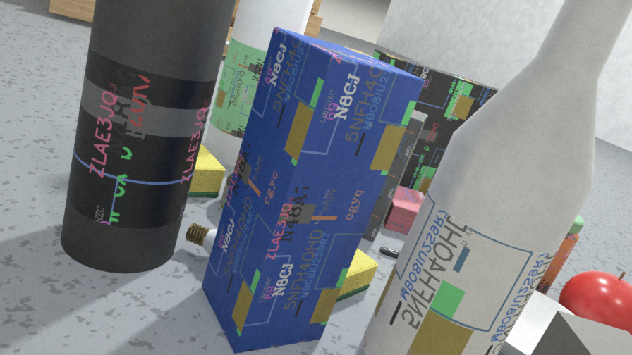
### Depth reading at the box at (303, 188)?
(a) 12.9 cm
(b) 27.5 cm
(b)

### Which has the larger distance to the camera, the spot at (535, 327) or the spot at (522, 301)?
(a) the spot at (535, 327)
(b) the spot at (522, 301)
(a)

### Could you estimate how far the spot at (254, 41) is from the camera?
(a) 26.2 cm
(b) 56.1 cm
(b)

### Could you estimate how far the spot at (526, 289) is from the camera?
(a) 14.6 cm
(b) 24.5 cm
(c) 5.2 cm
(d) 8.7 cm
(b)

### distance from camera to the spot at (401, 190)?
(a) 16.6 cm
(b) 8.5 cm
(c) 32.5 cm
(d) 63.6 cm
(d)

